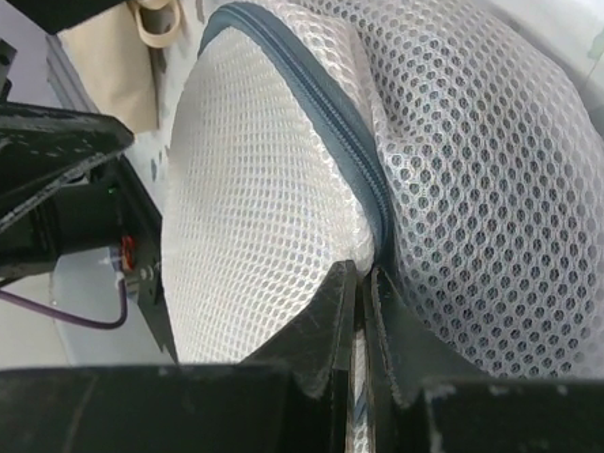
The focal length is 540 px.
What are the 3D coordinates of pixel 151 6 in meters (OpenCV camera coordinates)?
(-0.101, -0.149, 0.368)

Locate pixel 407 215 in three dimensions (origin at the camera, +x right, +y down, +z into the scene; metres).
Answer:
(0.025, -0.003, 0.126)

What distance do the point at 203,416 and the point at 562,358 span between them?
0.405 feet

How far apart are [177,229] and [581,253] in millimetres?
178

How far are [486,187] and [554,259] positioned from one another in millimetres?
25

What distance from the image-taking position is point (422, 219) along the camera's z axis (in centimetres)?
12.5

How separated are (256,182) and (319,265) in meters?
0.046

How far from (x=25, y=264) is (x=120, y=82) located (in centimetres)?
17.4

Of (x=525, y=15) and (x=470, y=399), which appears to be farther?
(x=525, y=15)

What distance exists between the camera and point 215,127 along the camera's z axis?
0.696 feet

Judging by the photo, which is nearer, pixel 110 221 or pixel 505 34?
pixel 505 34

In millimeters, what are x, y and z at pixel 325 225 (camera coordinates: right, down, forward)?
(7, 0, 150)

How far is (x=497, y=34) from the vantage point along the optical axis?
146 mm

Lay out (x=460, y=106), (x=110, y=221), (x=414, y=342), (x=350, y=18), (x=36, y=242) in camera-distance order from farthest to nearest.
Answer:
(x=110, y=221), (x=36, y=242), (x=350, y=18), (x=460, y=106), (x=414, y=342)

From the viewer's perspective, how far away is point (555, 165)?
129 millimetres

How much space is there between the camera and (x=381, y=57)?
14.3 cm

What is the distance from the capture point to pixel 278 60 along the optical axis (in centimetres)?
14.8

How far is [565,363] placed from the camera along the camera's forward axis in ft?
0.433

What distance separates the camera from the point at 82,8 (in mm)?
253

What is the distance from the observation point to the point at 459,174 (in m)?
0.125

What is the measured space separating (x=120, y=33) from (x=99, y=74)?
1.84 inches

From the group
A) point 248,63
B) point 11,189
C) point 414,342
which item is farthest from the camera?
point 11,189

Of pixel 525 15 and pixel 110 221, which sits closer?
pixel 525 15
